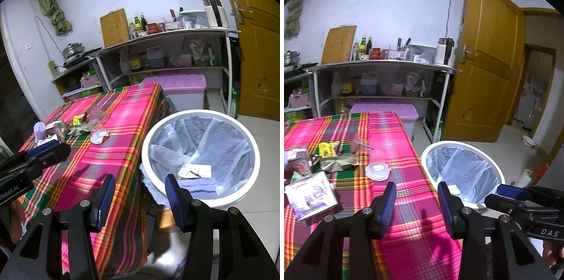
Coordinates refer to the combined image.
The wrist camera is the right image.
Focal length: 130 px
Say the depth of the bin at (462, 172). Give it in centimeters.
43.6 centimeters

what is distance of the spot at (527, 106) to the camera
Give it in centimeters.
247.3 centimeters

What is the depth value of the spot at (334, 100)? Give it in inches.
42.5 inches

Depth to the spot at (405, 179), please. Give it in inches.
9.0 inches

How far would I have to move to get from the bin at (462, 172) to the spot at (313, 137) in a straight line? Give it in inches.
19.5 inches

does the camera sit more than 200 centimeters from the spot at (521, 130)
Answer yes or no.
yes

